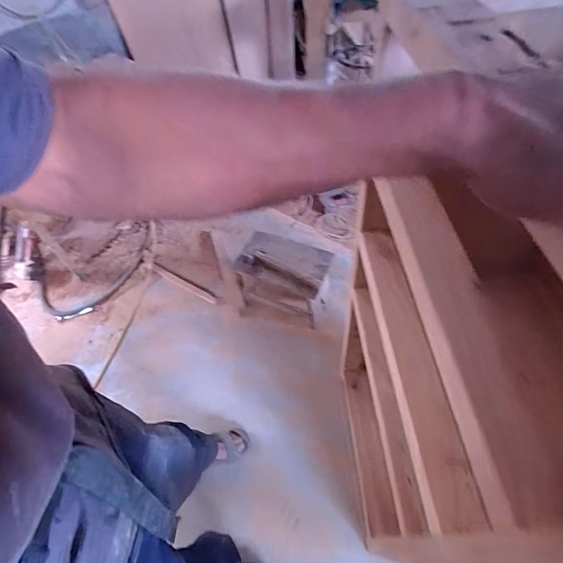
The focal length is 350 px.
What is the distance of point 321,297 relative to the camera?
1.573 m

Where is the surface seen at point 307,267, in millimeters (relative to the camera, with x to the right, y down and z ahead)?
(101, -53, 1352)

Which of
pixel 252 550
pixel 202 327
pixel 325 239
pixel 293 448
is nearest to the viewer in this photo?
pixel 252 550

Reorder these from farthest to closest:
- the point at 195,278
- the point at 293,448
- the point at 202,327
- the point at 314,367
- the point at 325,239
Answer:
1. the point at 325,239
2. the point at 195,278
3. the point at 202,327
4. the point at 314,367
5. the point at 293,448

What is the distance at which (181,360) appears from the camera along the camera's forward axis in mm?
1461

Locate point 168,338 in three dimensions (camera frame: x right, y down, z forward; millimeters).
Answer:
(-493, 249, 1508)

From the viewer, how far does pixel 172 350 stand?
4.848ft

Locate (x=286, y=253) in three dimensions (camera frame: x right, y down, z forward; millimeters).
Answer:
(22, -114, 1415)

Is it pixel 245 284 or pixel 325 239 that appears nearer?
pixel 245 284

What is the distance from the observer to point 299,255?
1.401m

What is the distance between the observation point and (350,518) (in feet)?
3.565

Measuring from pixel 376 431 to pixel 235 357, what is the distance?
0.622m

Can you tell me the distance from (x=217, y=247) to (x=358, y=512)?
1.279 meters

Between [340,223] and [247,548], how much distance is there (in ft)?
5.360

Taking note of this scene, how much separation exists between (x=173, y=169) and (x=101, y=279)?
69.40 inches

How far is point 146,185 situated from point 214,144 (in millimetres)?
47

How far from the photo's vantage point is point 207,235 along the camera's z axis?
1.858 meters

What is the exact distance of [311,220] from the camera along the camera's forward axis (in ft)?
6.929

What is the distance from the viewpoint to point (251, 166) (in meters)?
0.187

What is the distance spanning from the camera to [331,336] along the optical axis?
1477 millimetres

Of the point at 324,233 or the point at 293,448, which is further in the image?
the point at 324,233

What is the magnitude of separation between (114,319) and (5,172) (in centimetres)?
157.2

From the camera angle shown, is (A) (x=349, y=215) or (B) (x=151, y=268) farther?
(A) (x=349, y=215)
